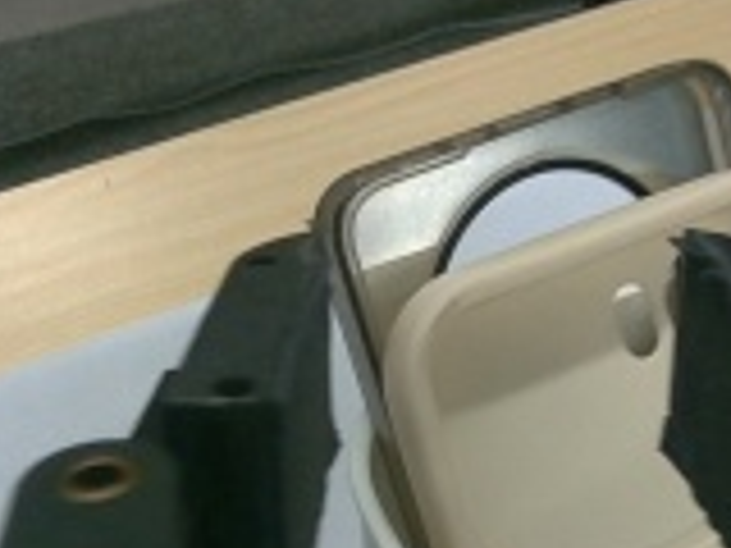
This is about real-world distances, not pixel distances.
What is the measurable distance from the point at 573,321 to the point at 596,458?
23 millimetres

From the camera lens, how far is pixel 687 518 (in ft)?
0.535

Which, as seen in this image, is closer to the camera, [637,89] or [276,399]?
[276,399]

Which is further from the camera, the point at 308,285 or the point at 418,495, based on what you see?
the point at 418,495

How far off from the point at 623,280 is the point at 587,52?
0.292 m

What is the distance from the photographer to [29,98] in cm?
142.8

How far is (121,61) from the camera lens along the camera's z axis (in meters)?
1.488

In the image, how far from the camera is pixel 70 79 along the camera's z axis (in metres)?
1.460

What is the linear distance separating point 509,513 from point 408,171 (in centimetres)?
5.5

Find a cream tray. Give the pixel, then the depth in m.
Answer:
[600, 536], 0.158 m

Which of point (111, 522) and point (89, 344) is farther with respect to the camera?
point (89, 344)

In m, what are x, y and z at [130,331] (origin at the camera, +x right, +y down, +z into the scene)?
(-0.070, 0.017, 0.301)

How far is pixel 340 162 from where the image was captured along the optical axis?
0.386 meters

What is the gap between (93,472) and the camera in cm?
7.3

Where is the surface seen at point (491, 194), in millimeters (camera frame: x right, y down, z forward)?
(20, -13, 158)

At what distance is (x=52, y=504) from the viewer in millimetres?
68

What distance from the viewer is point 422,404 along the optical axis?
144mm
